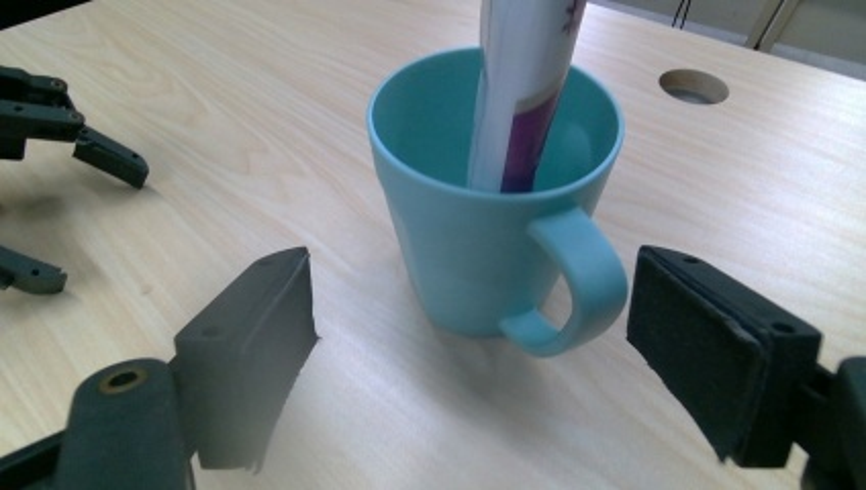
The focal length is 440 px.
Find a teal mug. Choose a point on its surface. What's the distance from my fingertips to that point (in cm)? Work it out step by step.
Where the fingertips would meet: pixel (467, 278), depth ≈ 11.2 cm
Teal mug: pixel (491, 243), depth ≈ 14.0 cm
Forward = object depth - fingertip depth = 14.0 - 11.2 = 2.8 cm
Right of the fingertips ≈ 1.0 cm
Down from the fingertips ≈ -0.9 cm
Total distance = sqrt(forward^2 + right^2 + down^2) = sqrt(2.8^2 + 1.0^2 + (-0.9)^2) = 3.1 cm
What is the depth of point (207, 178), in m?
0.286
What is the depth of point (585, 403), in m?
0.186
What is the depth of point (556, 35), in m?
0.090
